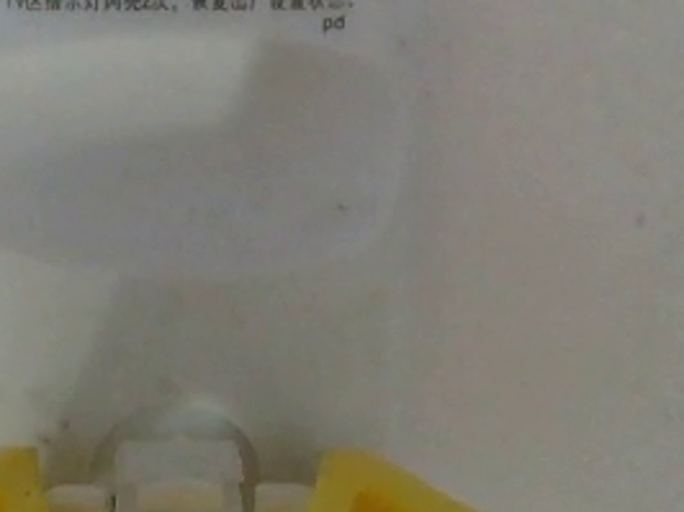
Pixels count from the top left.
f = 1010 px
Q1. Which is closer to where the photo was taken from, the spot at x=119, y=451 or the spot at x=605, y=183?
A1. the spot at x=119, y=451

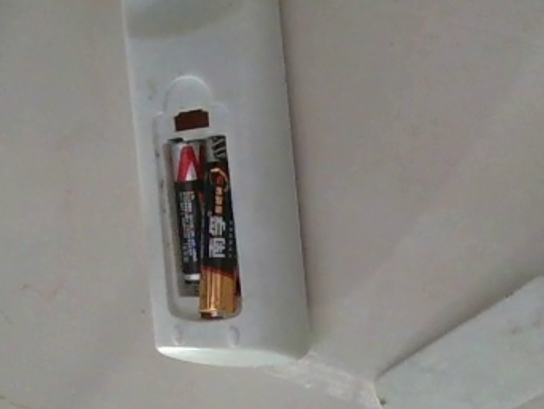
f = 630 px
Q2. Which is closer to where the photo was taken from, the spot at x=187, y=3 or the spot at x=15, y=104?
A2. the spot at x=187, y=3

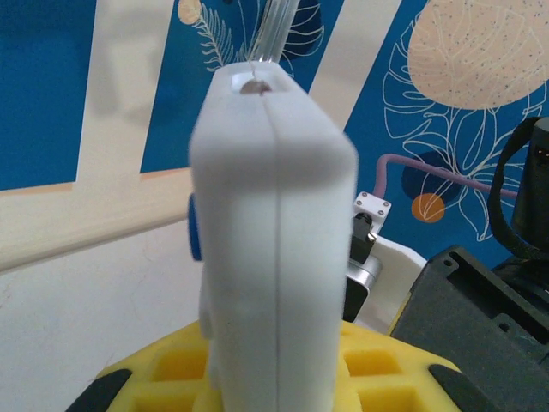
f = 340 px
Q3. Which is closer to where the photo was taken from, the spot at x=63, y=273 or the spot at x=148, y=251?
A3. the spot at x=63, y=273

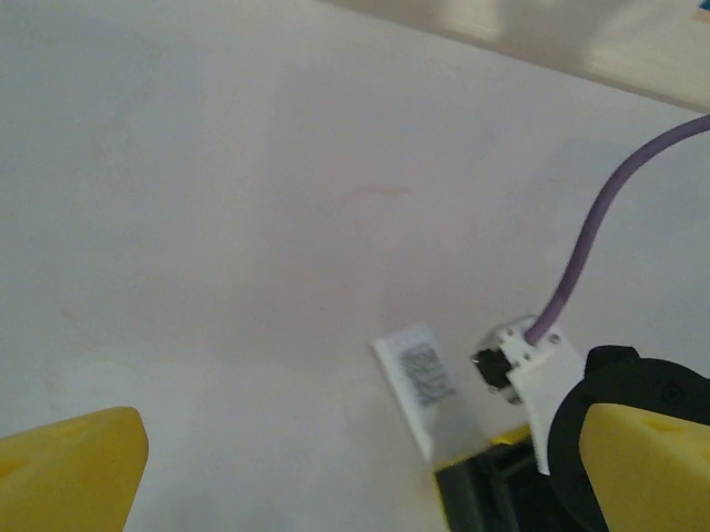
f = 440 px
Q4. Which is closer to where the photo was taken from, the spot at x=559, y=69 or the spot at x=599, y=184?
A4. the spot at x=599, y=184

